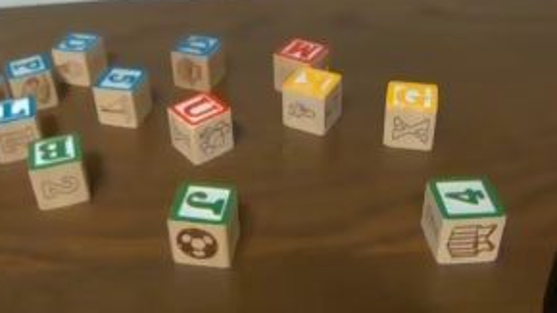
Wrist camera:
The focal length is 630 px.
> the pale pineapple block at (312, 87), width
Answer in a sentence.
I'd estimate 0.037 m.
> Give me the range from the camera to the pale pineapple block at (312, 87). Tell me briefly.
About 0.402 m.
> How much is the width of the wooden block at (202, 118)? Tell me briefly.
About 0.043 m.
